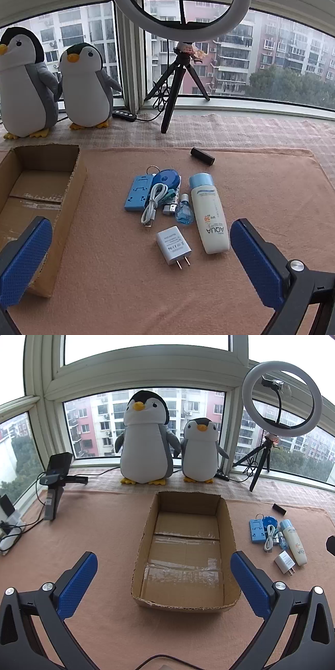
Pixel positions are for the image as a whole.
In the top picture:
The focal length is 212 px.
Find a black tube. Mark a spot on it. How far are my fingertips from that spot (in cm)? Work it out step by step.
Where the fingertips would meet: at (141, 215), depth ≈ 12.9 cm
Black tube: at (203, 156), depth ≈ 41.7 cm
Forward = object depth − fingertip depth = 41.7 − 12.9 = 28.8 cm
Right of the fingertips ≈ 12.6 cm
Down from the fingertips ≈ -4.0 cm
Distance = √(forward² + right² + down²) = √(28.8² + 12.6² + (-4.0)²) = 31.7 cm
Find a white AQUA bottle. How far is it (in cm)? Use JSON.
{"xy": [209, 213], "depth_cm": 29.9}
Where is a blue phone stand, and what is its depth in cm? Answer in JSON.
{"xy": [137, 193], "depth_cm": 35.7}
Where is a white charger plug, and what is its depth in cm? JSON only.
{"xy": [173, 245], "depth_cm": 27.1}
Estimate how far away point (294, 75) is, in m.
0.521
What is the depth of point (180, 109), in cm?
58.8
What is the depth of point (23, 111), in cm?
47.8
